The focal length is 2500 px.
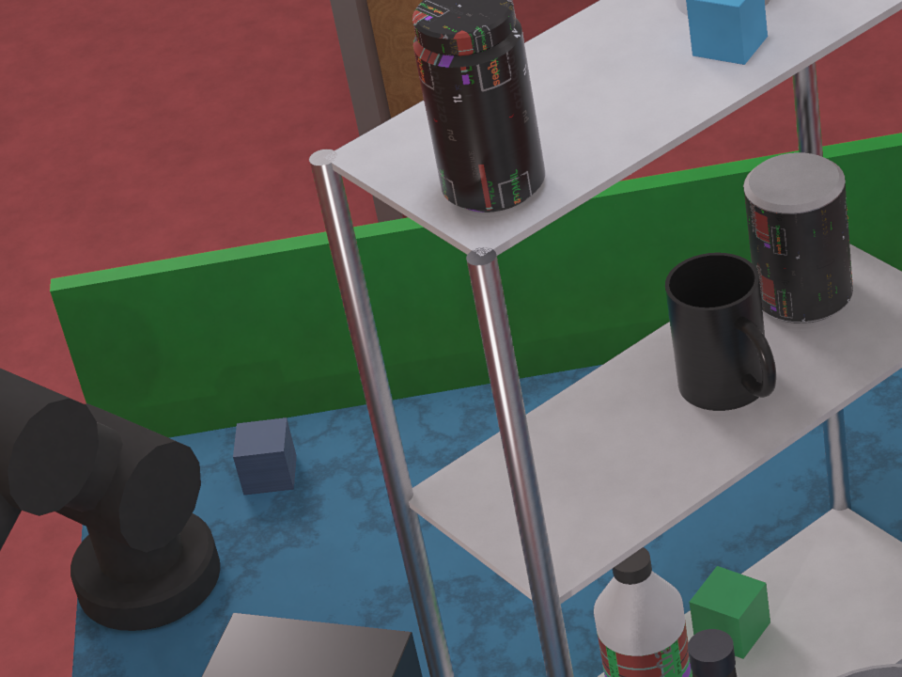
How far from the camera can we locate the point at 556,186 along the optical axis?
5.086 feet

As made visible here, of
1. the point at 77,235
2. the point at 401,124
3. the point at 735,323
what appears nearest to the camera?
the point at 401,124

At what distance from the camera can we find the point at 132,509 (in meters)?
2.09

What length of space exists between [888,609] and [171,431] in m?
0.79

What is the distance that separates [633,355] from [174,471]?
45.3 centimetres

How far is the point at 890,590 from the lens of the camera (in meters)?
2.06

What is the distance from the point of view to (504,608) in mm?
2125

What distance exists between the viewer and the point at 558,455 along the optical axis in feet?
5.92

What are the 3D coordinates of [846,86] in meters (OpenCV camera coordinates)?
(0.674, -0.430, 4.264)

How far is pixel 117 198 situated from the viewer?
4348 mm

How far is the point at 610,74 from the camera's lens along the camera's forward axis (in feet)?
5.38

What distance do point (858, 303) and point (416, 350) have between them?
66.6 cm

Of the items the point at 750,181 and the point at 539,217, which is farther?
the point at 750,181

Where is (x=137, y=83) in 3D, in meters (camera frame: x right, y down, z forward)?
(-0.581, -0.473, 4.641)

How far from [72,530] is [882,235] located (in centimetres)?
164.0

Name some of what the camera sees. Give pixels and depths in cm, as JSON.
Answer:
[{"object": "cube", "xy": [732, 607], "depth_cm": 201.1}, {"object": "jar", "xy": [478, 102], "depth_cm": 148.3}]

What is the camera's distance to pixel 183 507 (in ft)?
7.03

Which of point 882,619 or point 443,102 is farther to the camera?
point 882,619
